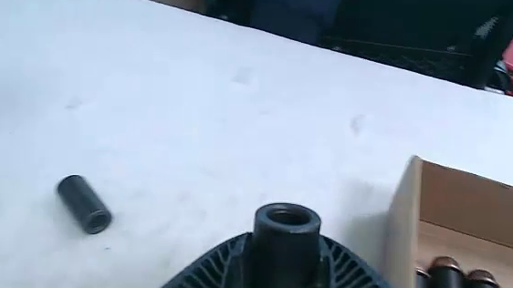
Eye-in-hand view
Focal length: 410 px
End to end, the loose black sleeve @ (x=84, y=204) spans about 41 millimeters.
